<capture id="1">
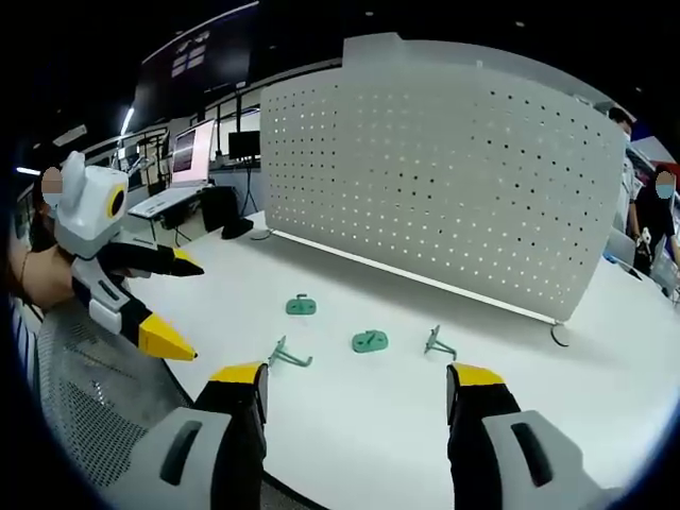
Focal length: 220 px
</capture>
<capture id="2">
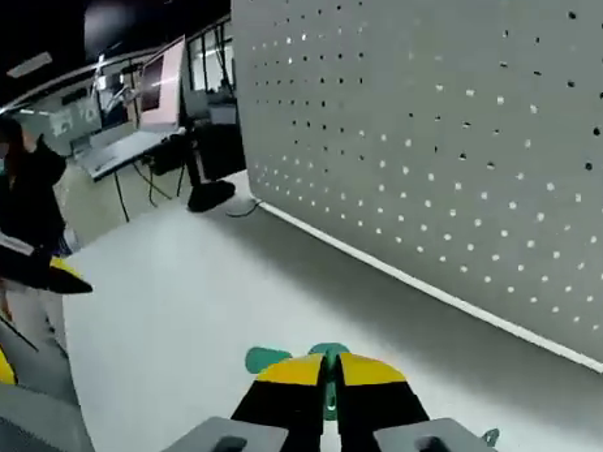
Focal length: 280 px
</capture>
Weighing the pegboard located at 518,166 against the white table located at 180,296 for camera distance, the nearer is the pegboard.
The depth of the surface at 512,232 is 17.5 centimeters.
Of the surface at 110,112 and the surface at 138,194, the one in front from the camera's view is the surface at 138,194.
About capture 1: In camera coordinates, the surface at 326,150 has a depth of 37.6 centimeters.
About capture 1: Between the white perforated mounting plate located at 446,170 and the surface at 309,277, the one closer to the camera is the white perforated mounting plate located at 446,170.
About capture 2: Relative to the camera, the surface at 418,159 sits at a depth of 22.0 centimeters.
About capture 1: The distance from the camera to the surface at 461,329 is 29.0 centimeters.
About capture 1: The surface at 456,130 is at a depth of 25.6 centimeters.
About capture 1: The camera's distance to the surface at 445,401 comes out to 19.6 centimeters.
